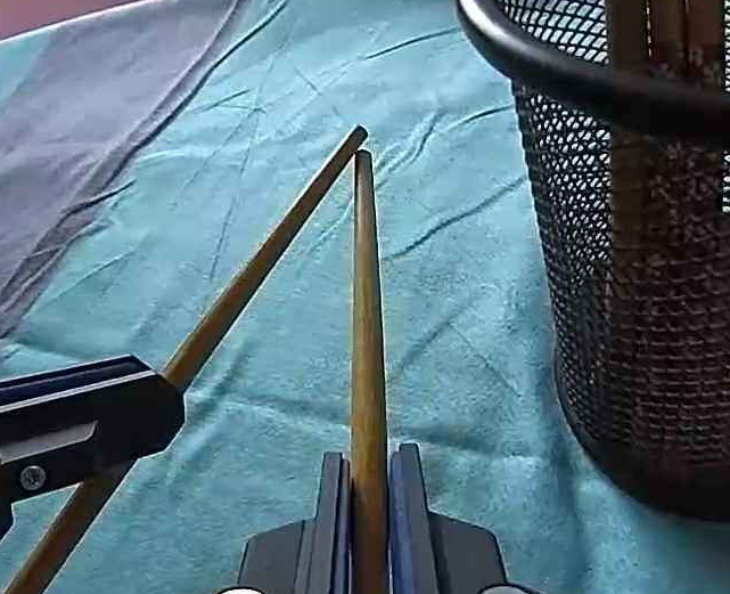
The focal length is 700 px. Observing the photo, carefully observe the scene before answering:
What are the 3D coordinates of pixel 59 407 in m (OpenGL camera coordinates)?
(-0.056, -0.020, -0.118)

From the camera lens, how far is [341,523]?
0.094m

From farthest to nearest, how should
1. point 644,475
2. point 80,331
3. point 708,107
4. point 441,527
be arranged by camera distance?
1. point 80,331
2. point 644,475
3. point 441,527
4. point 708,107

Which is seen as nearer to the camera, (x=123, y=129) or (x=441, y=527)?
(x=441, y=527)

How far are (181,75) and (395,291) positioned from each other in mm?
173

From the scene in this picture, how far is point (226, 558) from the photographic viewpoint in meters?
0.137

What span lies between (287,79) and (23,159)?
133 millimetres

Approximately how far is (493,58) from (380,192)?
121mm

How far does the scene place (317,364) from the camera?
164 mm

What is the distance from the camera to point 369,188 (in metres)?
0.182

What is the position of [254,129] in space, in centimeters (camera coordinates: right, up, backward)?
(-3.9, 5.9, -24.1)

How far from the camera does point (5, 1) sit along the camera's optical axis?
0.641 m

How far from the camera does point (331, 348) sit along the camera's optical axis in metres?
0.166

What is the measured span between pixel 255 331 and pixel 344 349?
1.02 inches

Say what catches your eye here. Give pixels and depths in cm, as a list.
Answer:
- tablecloth [150, 151]: 25.3 cm

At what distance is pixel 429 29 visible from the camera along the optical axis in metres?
0.251

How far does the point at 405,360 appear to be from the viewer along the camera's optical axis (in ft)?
0.516

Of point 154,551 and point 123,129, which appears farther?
point 123,129
